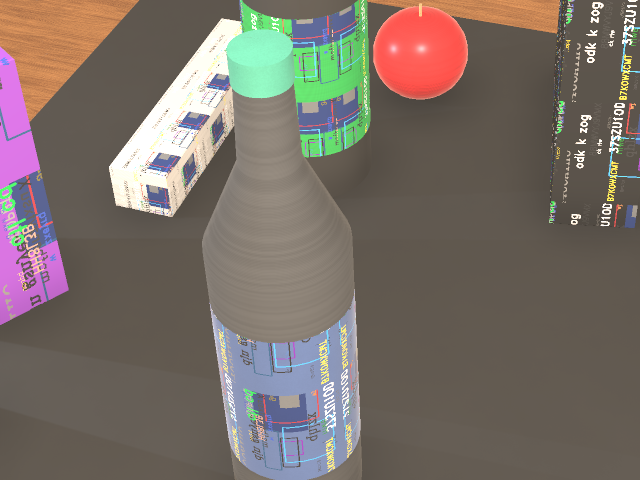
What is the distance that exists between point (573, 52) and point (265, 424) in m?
0.32

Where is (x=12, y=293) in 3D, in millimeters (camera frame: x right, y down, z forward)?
(-205, 36, 905)

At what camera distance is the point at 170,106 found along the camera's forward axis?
102.9 centimetres

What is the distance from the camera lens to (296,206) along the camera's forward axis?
647 millimetres

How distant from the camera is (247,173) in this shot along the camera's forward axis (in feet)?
2.10

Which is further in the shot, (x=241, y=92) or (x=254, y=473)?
(x=254, y=473)

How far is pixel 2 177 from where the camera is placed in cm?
85.0

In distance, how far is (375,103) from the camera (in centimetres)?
108.3

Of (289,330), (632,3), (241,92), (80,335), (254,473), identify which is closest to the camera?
(241,92)

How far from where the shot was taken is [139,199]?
3.244 ft

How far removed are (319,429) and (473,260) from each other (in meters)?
0.25

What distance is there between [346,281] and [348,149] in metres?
0.31

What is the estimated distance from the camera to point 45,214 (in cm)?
88.7

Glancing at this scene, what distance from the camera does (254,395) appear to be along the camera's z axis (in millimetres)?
712

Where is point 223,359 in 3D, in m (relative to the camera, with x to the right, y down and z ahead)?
(-0.051, 0.063, 0.714)

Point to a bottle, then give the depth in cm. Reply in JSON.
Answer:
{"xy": [281, 287], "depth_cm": 65.6}

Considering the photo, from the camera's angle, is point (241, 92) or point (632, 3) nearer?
point (241, 92)

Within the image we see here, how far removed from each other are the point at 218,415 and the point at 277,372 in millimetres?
161
